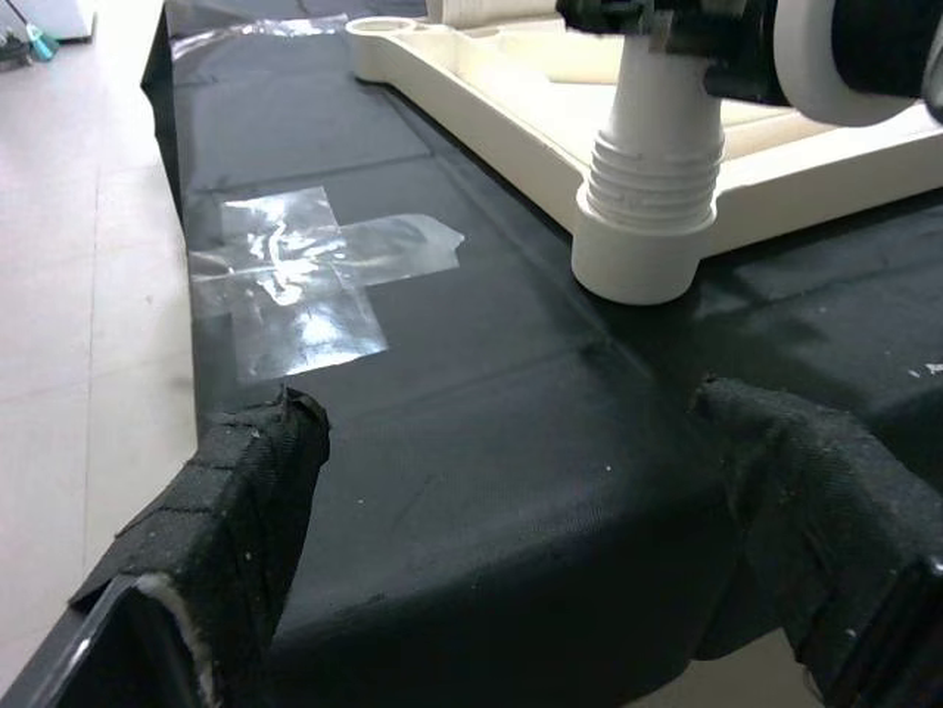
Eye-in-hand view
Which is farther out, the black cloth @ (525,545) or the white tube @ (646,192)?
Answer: the white tube
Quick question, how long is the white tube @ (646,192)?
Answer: about 3.5 in
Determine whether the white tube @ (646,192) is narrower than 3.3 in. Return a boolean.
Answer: true
